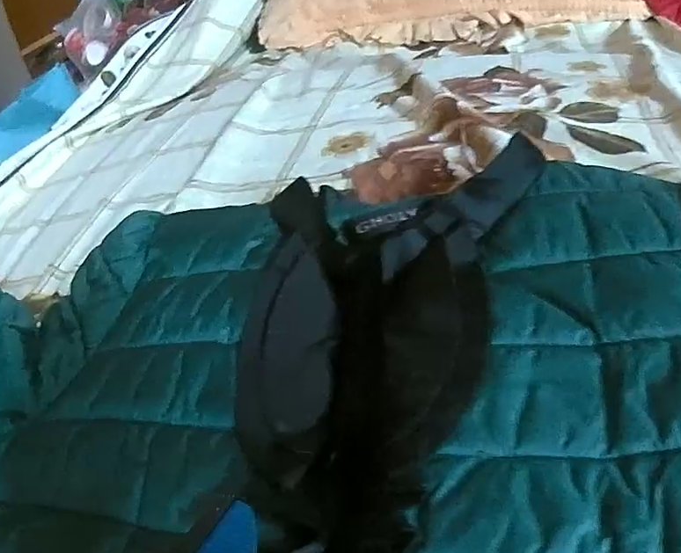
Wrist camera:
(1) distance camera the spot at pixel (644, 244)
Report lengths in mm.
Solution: 235
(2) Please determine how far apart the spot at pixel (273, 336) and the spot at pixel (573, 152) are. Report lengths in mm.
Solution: 249
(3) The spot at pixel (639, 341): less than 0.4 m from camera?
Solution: yes
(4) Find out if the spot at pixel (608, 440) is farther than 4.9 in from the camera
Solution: yes
